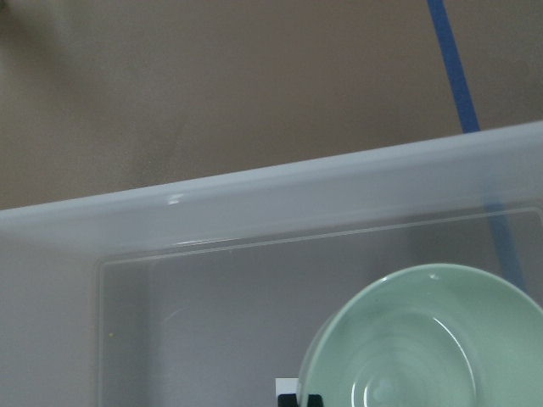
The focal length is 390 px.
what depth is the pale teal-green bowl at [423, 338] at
211 mm
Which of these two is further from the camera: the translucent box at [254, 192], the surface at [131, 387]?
the surface at [131, 387]
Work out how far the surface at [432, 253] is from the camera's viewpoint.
235 mm
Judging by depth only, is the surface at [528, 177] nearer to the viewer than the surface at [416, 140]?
yes
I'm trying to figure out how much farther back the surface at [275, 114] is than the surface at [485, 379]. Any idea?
75 mm
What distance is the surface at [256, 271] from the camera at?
254 mm
